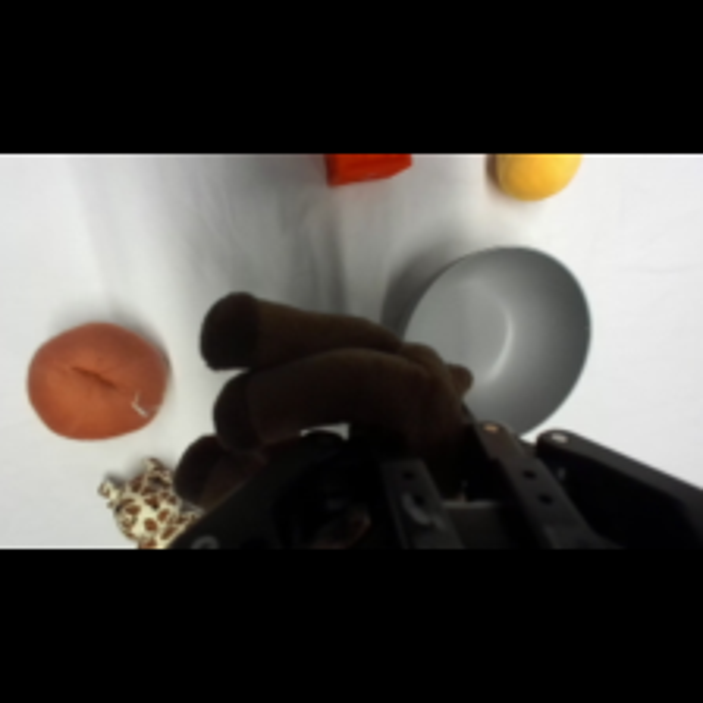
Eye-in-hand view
[request] Find the distance between the spot at (293, 214) and the deer seen at (152, 506). Reply in plain English.
[reply] Close to 29.2 cm.
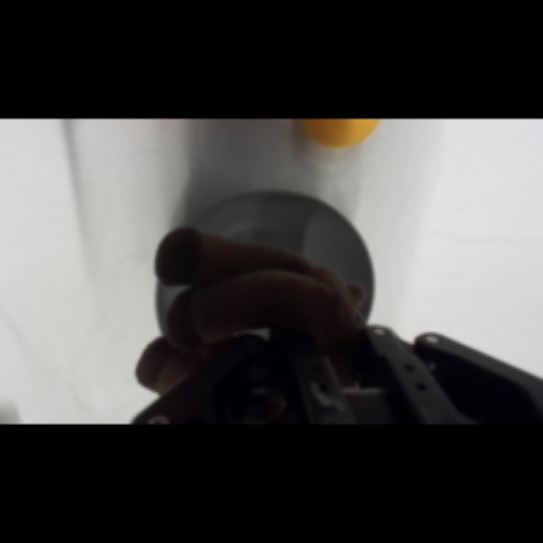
[request] Find the distance between the grey bowl seen at (328, 236) and the spot at (461, 316). Reply in plain English.
[reply] Close to 22.9 cm.
